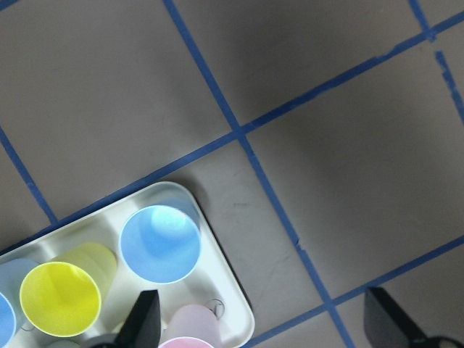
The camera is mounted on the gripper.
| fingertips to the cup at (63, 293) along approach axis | 0.18 metres |
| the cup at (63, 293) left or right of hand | left |
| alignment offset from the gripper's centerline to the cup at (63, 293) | left by 0.19 metres and down by 0.09 metres |
